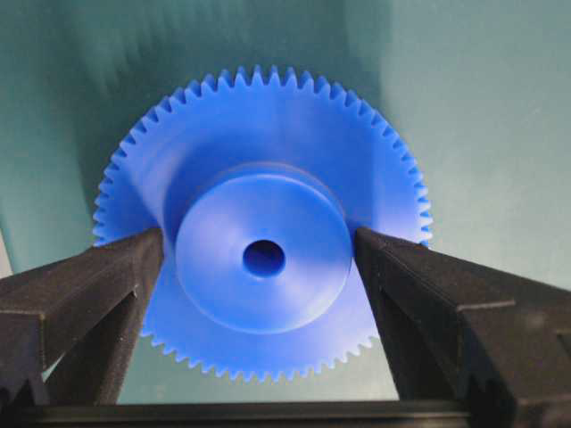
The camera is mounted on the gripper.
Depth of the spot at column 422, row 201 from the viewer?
Approx. 6.8 inches.

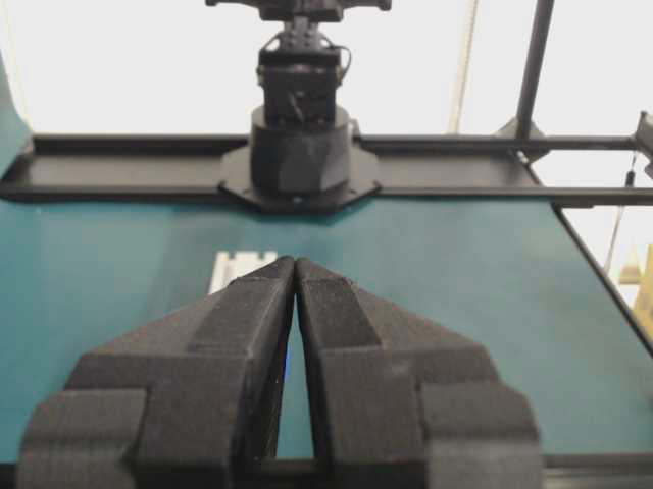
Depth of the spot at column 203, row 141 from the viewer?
Approx. 39.2 inches.

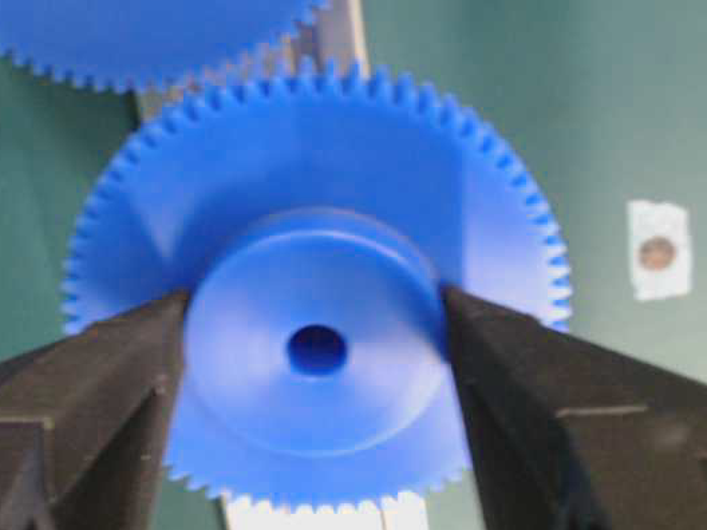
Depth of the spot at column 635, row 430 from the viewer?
Approx. 3.6 inches.

